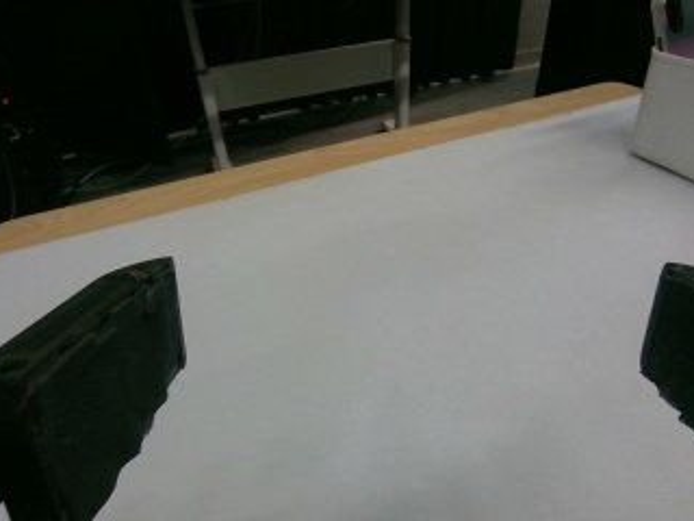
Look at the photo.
[INFO] pixel column 582, row 248 z-depth: 32.8 centimeters
[INFO] pixel column 252, row 348 depth estimate: 27.3 centimeters
[INFO] pixel column 131, row 287 distance from lens: 7.8 centimeters
